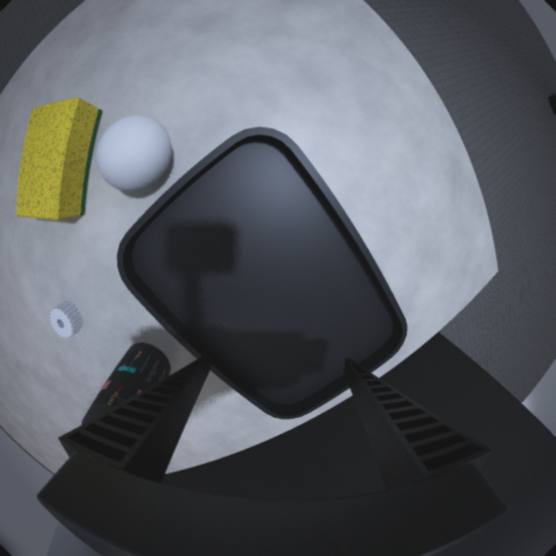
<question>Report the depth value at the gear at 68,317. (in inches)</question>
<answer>~6.8 inches</answer>
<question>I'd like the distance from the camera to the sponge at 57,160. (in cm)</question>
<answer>~11.2 centimeters</answer>
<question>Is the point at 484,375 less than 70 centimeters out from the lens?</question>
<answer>Yes</answer>
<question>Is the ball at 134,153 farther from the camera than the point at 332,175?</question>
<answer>No</answer>
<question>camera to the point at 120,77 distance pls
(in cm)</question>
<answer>~12.9 centimeters</answer>
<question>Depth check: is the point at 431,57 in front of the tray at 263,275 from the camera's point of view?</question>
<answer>No</answer>
